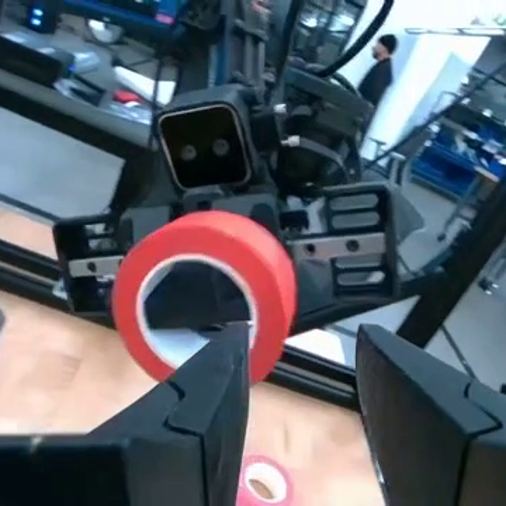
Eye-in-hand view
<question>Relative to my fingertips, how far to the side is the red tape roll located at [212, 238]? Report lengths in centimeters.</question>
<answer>left by 2.4 cm</answer>
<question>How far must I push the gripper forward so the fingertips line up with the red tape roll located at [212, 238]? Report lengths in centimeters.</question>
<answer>3.6 cm</answer>
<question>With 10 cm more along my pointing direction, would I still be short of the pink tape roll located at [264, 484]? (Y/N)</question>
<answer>Y</answer>
